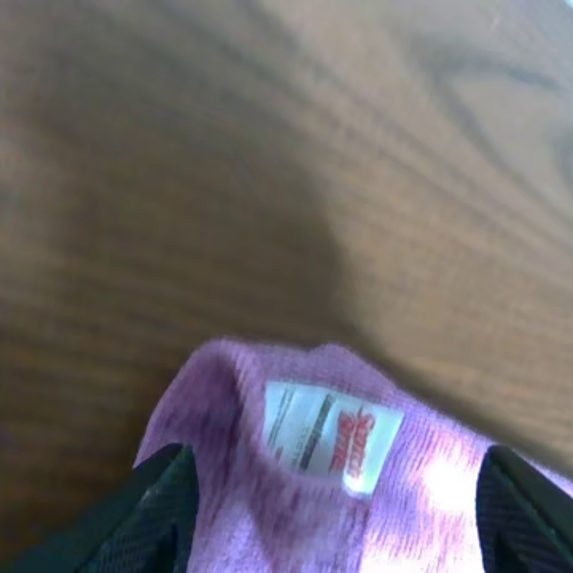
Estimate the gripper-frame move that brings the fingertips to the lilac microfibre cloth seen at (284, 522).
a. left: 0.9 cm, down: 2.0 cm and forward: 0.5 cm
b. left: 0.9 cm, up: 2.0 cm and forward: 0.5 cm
a
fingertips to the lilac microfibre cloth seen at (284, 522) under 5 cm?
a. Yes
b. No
a
